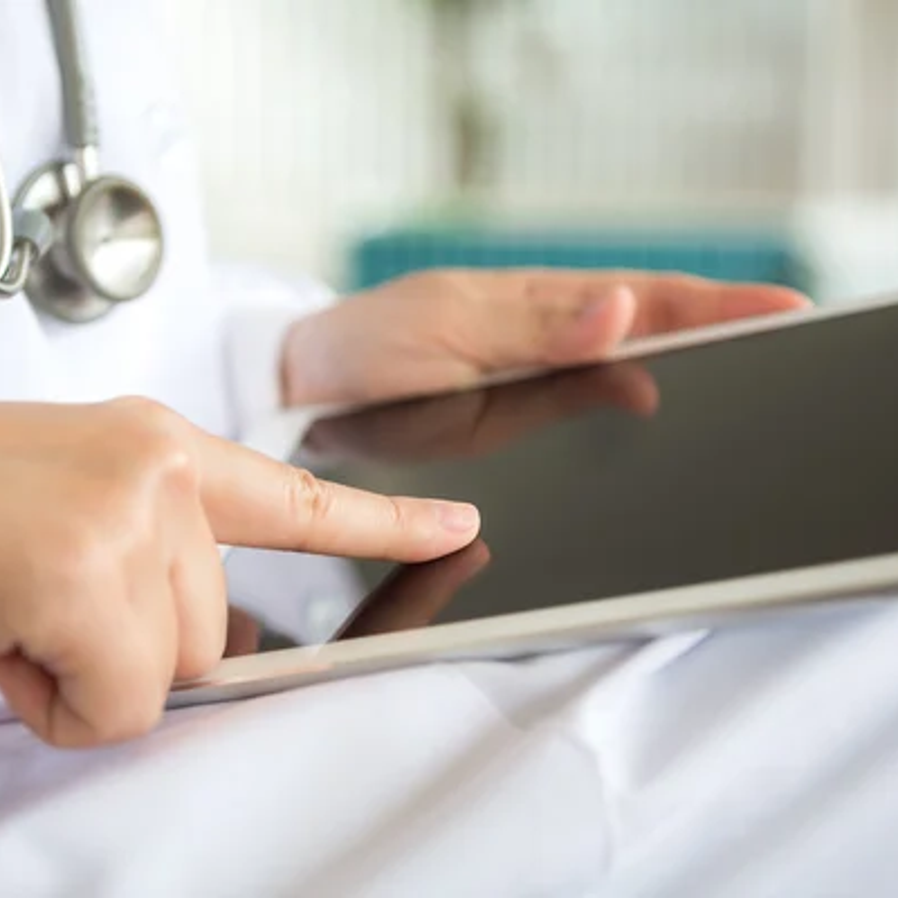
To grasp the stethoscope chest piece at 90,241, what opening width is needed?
A gripper closing on the stethoscope chest piece at 90,241 needs an opening of about 4.6 cm.

